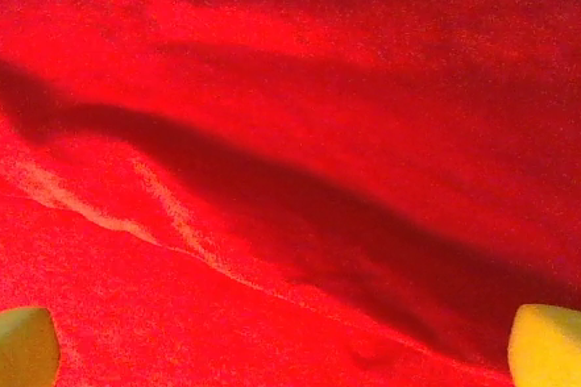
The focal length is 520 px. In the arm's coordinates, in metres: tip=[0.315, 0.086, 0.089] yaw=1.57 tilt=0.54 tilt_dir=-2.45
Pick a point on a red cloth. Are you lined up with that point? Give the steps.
Red cloth: pixel (282, 202)
Spot straight below the gripper: (361, 244)
Error right in the image ≈ -0.025 m
Error up in the image ≈ 0.012 m
Image right, in the arm's axes = (cos(yaw), sin(yaw)) = (cos(1.57), sin(1.57)) = (0.001, 1.000)
Image up, in the arm's axes = (-sin(yaw), cos(yaw)) = (-1.000, 0.001)
Move = error right · image right + error up · image up = -0.025 · (0.001, 1.000) + 0.012 · (-1.000, 0.001) = (-0.012, -0.025) m
Goal = tip + move = (0.315, 0.086) + (-0.012, -0.025) = (0.303, 0.061) m
Distance to move = √((-0.012)² + (-0.025)²) = 0.028 m
Lined up (within 0.02 m)? 0.028 ≥ 0.02, so no
